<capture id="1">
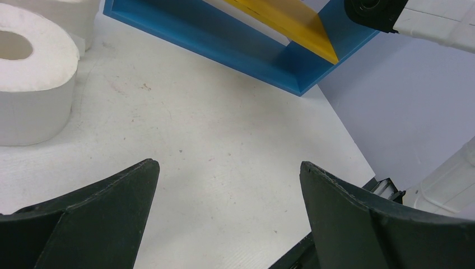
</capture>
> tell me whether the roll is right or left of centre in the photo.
left
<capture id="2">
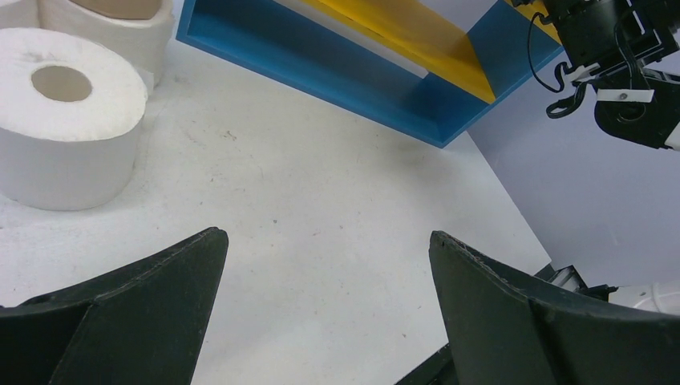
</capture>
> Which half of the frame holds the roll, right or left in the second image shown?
left
